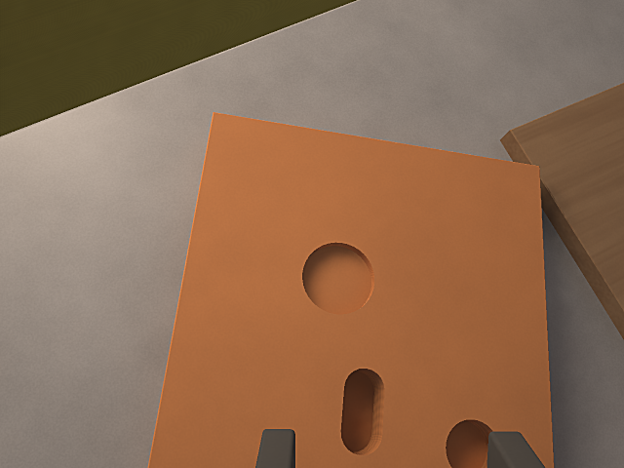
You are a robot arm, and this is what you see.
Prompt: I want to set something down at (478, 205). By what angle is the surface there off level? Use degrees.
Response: 0

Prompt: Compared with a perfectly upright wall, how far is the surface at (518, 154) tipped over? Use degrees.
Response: 1

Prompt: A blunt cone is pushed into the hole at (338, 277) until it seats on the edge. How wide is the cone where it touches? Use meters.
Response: 0.03

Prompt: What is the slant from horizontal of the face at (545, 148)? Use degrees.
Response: 0

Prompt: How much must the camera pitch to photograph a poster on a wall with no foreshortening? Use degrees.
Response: 70

